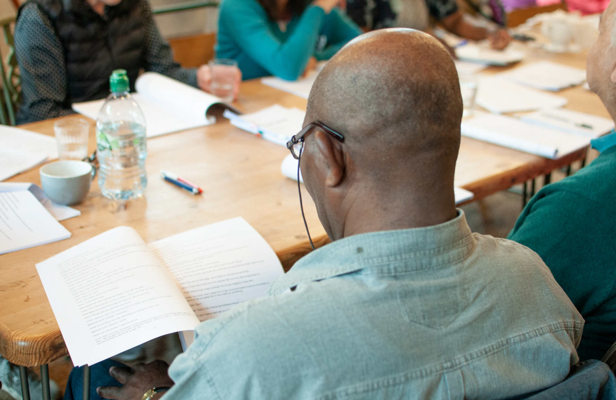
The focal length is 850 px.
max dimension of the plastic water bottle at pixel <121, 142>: 24 centimetres
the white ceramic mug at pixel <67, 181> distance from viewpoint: 141 centimetres
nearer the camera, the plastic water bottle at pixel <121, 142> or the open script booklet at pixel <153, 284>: the open script booklet
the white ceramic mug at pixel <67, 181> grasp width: 9 centimetres
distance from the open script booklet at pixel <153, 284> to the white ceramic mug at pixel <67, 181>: 30 centimetres
